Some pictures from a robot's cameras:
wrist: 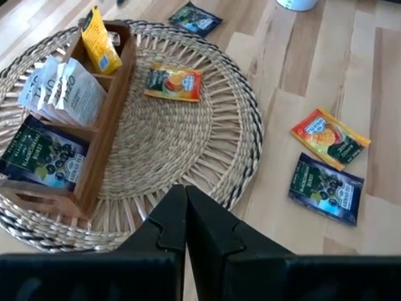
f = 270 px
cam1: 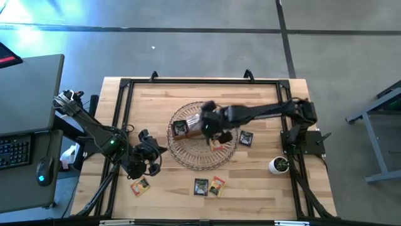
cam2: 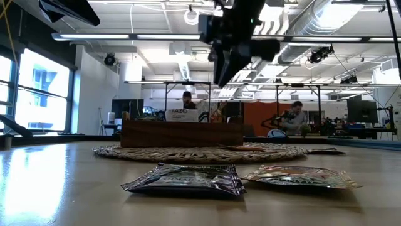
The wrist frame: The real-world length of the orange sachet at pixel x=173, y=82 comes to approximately 0.078 m.
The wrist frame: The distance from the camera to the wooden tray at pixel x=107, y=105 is 0.311 m.
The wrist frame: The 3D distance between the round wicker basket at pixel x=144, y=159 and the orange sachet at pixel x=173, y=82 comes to 0.126 m.
